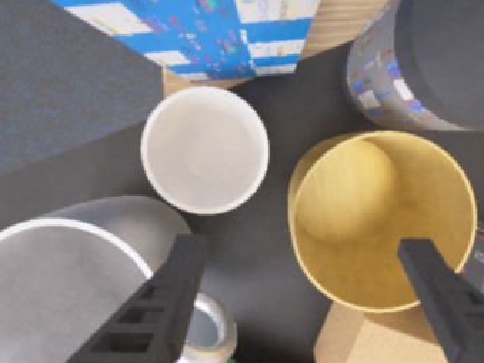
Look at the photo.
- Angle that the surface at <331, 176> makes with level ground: 0°
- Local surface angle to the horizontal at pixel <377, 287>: 89°
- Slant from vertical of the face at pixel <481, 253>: 0°
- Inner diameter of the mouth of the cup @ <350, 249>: 7.6 cm
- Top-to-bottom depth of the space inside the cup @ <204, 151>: 4.0 cm
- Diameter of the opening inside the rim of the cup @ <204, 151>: 5.9 cm
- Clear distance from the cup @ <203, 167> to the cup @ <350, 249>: 1.5 cm
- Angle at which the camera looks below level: 80°
